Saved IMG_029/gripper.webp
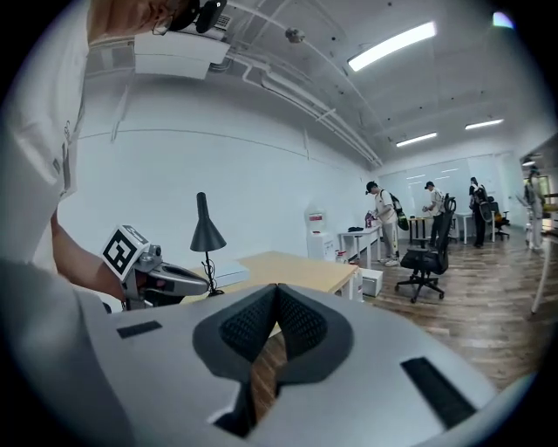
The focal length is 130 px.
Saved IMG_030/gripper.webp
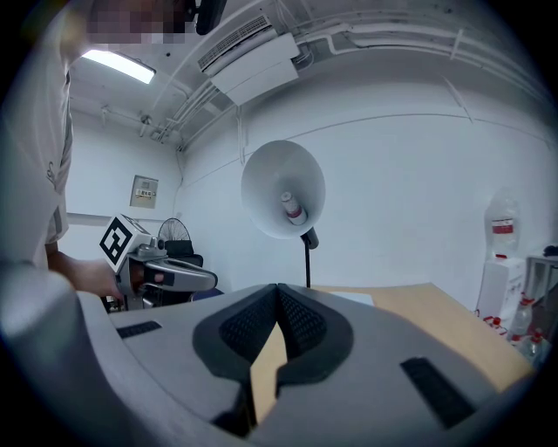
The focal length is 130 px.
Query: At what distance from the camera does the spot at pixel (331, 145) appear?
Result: 1.03 m
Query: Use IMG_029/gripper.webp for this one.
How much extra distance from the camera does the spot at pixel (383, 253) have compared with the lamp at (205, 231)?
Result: 2.15 m
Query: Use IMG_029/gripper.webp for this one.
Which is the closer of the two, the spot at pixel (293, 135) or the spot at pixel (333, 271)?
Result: the spot at pixel (333, 271)
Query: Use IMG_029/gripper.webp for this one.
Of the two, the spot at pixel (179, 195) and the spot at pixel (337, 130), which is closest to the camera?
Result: the spot at pixel (179, 195)
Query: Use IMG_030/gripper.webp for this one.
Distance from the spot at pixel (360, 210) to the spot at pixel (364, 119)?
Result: 0.86 m
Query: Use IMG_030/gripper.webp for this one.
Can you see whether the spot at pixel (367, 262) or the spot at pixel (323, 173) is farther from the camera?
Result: the spot at pixel (323, 173)
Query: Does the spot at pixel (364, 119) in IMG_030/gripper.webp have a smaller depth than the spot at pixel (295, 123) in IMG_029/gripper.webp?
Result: yes
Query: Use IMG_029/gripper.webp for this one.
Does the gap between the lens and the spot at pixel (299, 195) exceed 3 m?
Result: no
